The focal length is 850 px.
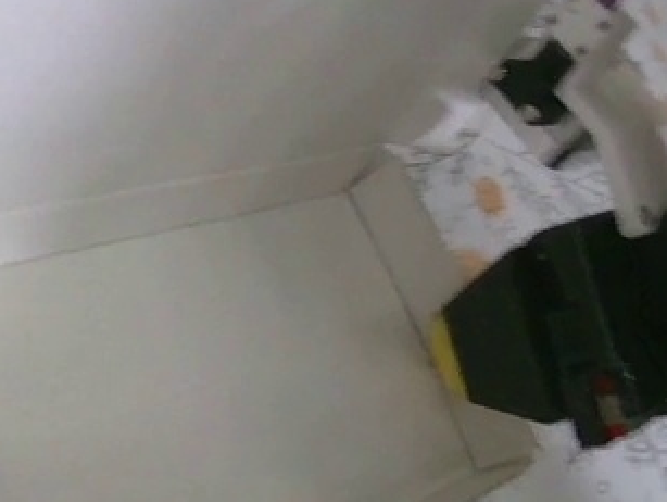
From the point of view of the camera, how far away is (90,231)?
0.270 m

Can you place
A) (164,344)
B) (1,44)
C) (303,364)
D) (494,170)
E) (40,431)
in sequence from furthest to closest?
1. (494,170)
2. (303,364)
3. (164,344)
4. (40,431)
5. (1,44)

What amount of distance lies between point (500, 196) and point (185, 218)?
186 mm

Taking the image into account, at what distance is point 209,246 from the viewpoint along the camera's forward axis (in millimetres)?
309

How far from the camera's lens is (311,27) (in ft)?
0.788

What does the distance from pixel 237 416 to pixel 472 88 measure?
15.8cm

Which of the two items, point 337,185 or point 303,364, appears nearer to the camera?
point 303,364

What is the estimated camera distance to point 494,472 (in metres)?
0.337

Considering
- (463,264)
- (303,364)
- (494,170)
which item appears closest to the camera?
(303,364)

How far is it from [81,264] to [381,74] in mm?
118

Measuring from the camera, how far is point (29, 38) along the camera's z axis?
0.182 metres

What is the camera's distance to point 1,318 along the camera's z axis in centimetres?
25.1

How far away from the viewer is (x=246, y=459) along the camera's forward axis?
0.282 metres

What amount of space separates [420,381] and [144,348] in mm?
120

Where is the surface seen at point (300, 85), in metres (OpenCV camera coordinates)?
(-0.011, -0.051, 0.266)

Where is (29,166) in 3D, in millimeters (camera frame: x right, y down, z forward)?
(-81, -23, 221)

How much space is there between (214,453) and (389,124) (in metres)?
0.140

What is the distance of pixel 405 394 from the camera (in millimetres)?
336

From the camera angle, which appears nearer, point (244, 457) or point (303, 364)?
point (244, 457)

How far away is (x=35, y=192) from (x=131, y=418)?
0.078 meters

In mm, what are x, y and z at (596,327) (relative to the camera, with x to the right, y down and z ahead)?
(74, 22, 248)

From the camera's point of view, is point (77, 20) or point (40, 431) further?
point (40, 431)

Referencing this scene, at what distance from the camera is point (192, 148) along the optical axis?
0.862 ft
